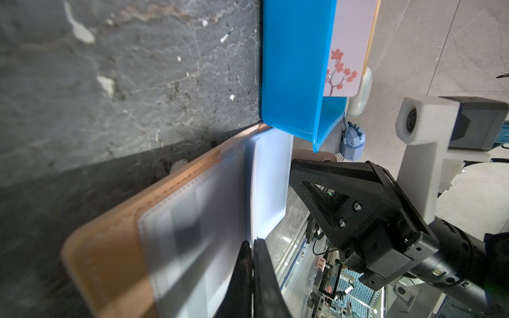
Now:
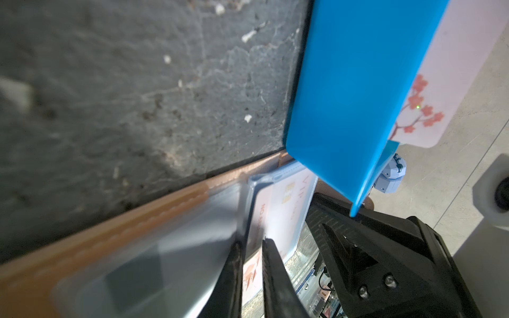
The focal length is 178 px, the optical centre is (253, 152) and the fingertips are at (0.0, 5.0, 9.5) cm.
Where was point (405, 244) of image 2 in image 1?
[362, 178]
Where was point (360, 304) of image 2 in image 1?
[341, 232]
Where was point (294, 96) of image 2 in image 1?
[261, 78]
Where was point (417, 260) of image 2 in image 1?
[371, 185]
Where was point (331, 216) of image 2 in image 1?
[307, 173]
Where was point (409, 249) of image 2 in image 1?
[365, 180]
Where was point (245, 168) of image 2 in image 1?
[235, 136]
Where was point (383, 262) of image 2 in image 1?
[349, 193]
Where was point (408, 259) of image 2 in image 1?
[365, 185]
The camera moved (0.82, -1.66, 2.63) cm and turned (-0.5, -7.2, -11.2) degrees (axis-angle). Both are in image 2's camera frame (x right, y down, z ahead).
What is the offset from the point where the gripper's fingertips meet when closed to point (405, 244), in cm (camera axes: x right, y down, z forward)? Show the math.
Same point in image 1: (362, 178)
Lens distortion: small, but non-square pixels can throw off triangulation
Estimated depth ≈ 12.1 cm
Right of the camera ≈ 10.3 cm
Down from the camera ≈ 5.9 cm
Offset = (right, down, depth) - fingertips = (10.3, 5.9, 12.1) - (0.0, 5.0, 9.5) = (10.3, 0.9, 2.6) cm
Would closing now pinch that exact spot? no
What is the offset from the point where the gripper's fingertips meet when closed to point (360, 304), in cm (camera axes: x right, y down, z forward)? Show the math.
Same point in image 1: (341, 232)
Lens distortion: small
Without the rotation = (341, 232) rotated by (0.5, 7.2, 11.2) degrees = (351, 254)
Disparity in y = 254 - 304 = -50 px
Pixels from centre = 254 - 152 = 102 px
Depth = (focal length × move down - pixels from centre × move ahead) / disparity = (178 × (-1.66) - 102 × 2.63) / (-50) = (-295.48 - 268.26) / (-50) = -563.74 / (-50) = 11.3 cm
Right of the camera ≈ 6.8 cm
Down from the camera ≈ 9.1 cm
Offset = (right, down, depth) - fingertips = (6.8, 9.1, 11.3) - (0.0, 5.0, 9.5) = (6.8, 4.1, 1.8) cm
Would closing now pinch that exact spot? no
